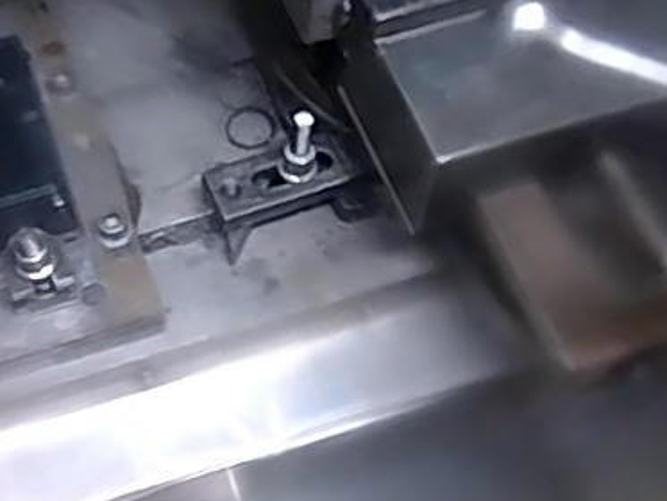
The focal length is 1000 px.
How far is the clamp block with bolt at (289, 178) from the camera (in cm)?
78.8
